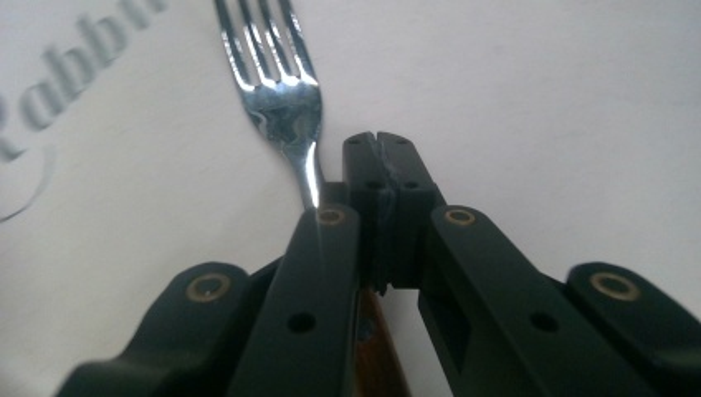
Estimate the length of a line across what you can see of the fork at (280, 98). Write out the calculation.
Real span ≈ 2.4 cm
Edge pixels: (246, 110), (318, 85)
Span in the image = √((318 - 246)² + (110 - 85)²) = 76 px
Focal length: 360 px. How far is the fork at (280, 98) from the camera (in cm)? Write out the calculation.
Depth = focal length × real span / span in the image = 360 × 2.4 / 76 = 11.4 cm
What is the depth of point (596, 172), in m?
0.121
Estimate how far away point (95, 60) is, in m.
0.108
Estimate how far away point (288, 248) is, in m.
0.070
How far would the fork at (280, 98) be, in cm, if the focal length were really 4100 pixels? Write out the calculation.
Depth = focal length × real span / span in the image = 4100 × 2.4 / 76 = 129.5 cm
